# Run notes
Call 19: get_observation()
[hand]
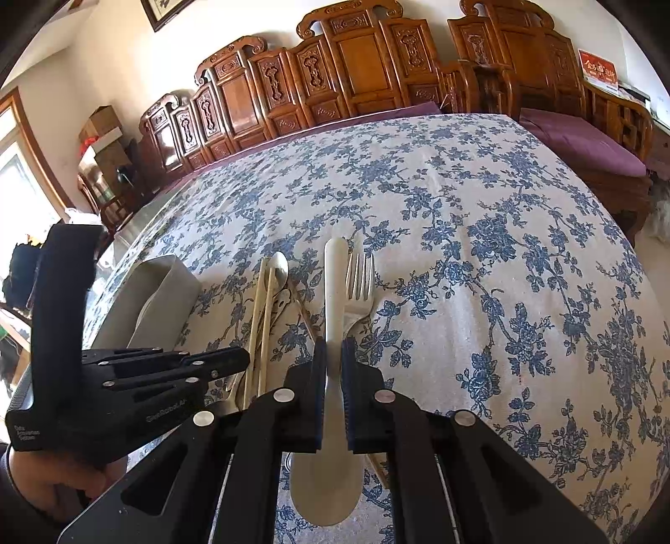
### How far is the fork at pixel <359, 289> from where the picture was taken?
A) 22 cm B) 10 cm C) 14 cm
A

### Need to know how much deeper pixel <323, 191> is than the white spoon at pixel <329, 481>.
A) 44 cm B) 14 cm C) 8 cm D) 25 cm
D

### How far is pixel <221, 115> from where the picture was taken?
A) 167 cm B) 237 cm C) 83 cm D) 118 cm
D

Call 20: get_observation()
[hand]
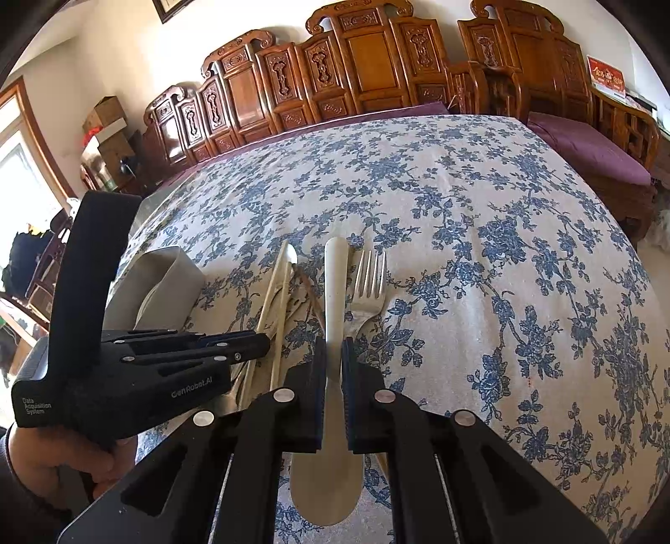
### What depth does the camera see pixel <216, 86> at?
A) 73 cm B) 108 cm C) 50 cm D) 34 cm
B

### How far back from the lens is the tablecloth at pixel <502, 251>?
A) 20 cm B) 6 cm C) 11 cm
A

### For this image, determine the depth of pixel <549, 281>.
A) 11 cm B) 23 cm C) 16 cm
C

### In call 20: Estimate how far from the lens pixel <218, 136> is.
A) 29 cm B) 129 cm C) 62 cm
B

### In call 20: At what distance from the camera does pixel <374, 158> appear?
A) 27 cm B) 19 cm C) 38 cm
C

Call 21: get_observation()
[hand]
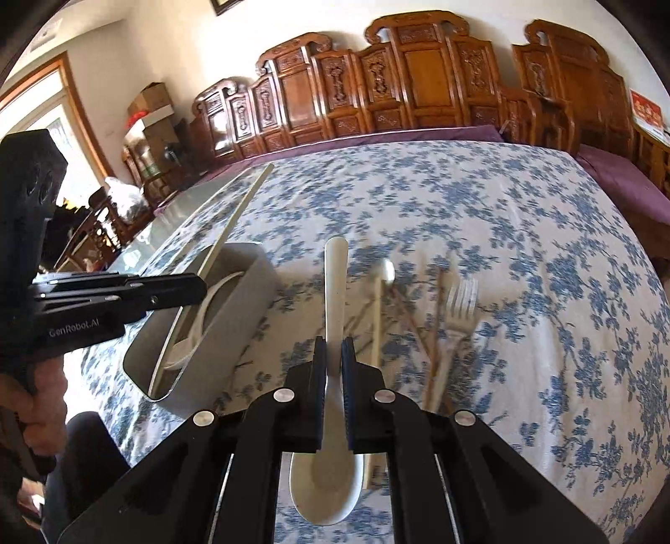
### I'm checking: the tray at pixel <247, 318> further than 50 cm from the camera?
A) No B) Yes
A

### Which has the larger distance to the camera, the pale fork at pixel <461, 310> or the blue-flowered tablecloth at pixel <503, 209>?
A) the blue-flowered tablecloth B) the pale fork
A

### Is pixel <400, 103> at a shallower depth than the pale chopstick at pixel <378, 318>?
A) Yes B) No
B

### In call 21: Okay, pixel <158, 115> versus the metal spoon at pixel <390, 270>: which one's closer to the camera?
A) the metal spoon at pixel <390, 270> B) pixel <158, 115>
A

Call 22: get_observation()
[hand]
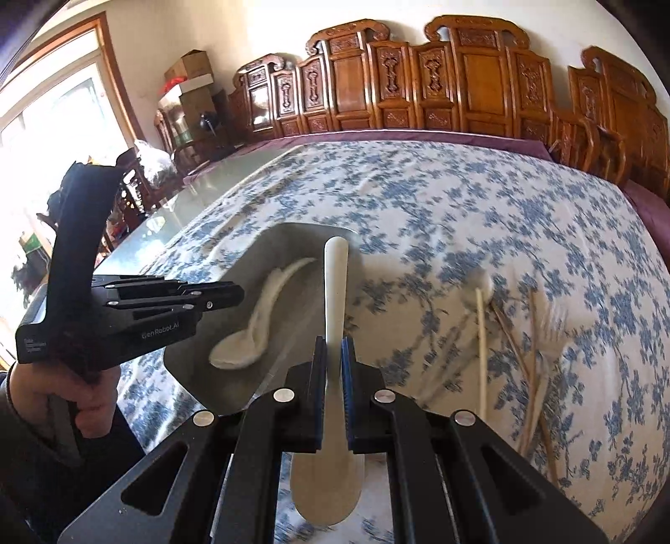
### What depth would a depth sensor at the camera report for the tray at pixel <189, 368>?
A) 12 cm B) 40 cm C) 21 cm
C

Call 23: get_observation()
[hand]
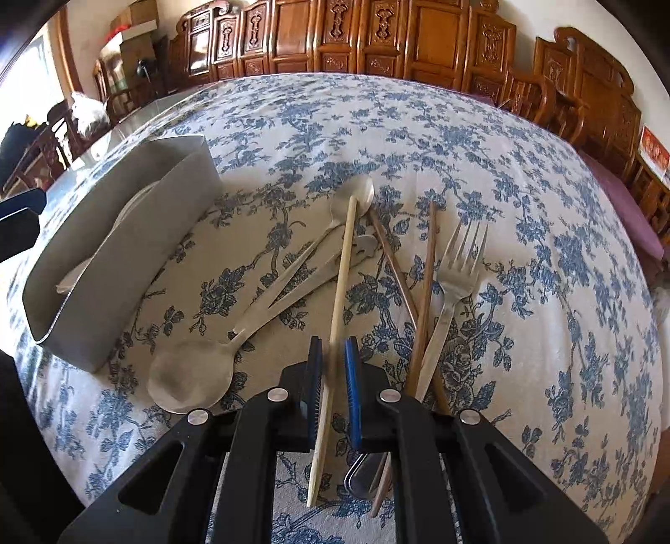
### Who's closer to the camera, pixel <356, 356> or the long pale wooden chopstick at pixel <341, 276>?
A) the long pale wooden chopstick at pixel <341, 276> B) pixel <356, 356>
B

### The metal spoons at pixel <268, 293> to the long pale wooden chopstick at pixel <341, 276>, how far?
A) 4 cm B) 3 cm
A

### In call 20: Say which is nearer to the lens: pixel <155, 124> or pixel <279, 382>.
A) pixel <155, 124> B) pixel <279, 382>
B

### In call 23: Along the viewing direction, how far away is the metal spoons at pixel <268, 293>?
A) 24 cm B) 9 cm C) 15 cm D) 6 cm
C

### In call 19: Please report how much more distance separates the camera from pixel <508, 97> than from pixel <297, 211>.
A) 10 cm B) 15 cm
A

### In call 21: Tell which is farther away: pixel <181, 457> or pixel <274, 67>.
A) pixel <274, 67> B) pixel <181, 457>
A

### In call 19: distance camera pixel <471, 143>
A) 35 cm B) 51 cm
A

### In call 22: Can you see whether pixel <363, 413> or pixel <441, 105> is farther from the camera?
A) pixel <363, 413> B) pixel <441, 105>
B

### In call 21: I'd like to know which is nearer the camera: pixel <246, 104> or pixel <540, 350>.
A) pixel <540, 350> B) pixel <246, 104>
A

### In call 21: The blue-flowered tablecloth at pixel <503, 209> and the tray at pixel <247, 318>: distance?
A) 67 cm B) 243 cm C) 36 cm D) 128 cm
C

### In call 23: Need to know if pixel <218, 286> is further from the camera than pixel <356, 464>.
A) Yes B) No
A

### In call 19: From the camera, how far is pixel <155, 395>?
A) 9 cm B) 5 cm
A

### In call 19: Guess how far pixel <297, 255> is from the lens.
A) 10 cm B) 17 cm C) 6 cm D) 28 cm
D

